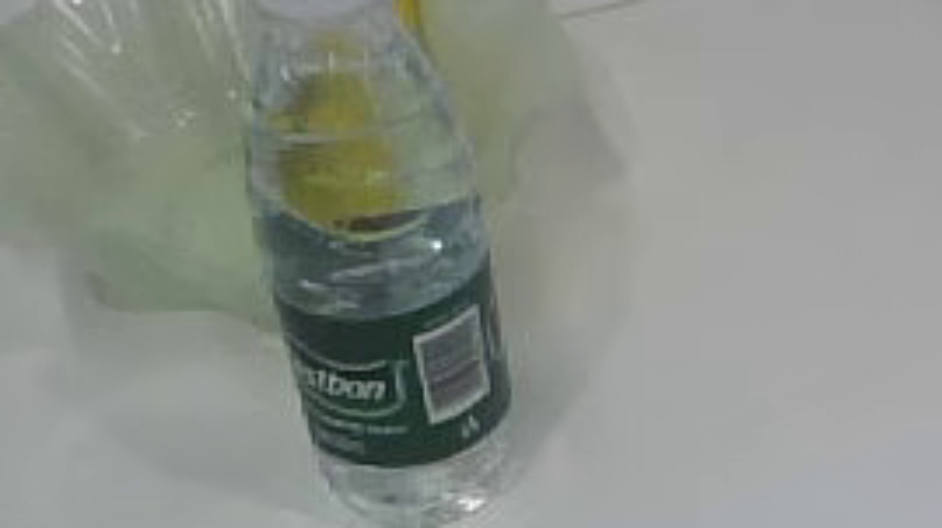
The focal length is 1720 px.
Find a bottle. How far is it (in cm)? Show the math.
Pixel: (362, 162)
Edge pixels: (258, 226), (472, 191)
Apparent size = √((472 − 258)² + (226 − 191)²) = 217 px
Actual size ≈ 5.4 cm
Distance = focal length × actual size / apparent size = 1720 × 5.4 / 217 = 42.8 cm
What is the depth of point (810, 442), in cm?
52.2
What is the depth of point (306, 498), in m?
0.514
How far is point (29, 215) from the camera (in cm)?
58.9
